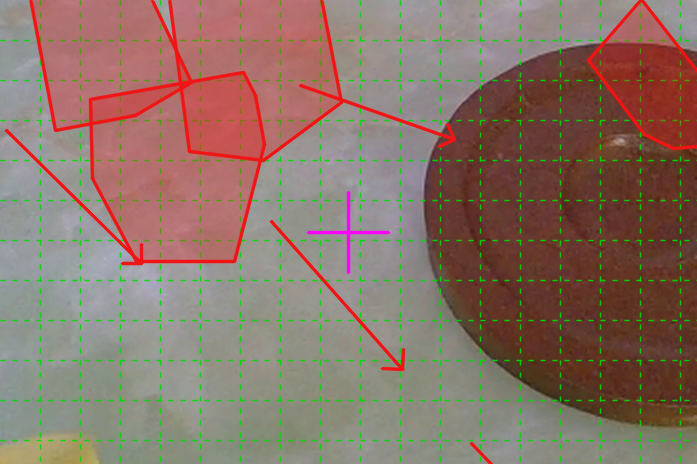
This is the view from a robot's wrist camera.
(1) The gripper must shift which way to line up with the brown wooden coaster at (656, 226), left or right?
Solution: right
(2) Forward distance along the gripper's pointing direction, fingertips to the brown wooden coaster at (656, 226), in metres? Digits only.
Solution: 0.09
